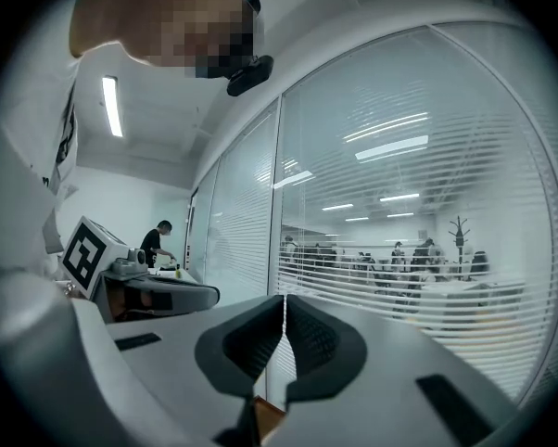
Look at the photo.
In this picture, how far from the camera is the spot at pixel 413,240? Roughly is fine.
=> About 272 mm.
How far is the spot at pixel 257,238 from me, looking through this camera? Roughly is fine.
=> About 735 mm.
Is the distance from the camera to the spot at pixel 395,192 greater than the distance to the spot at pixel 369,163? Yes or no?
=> No.
